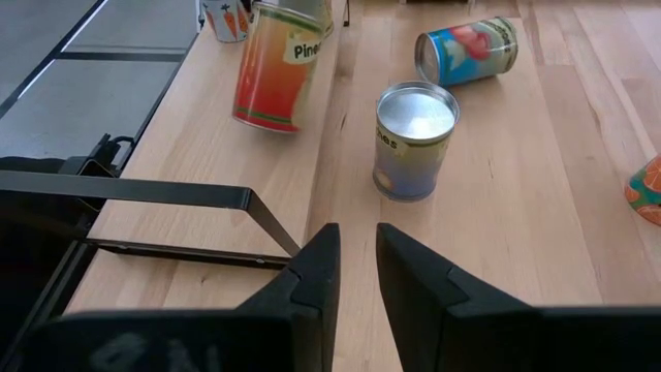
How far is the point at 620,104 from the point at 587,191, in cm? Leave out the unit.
14.3
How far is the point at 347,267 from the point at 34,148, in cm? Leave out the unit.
185.1
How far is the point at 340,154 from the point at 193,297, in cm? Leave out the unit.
20.9
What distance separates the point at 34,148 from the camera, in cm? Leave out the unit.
152.6
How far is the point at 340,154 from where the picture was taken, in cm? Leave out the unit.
38.3
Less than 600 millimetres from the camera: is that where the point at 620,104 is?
yep
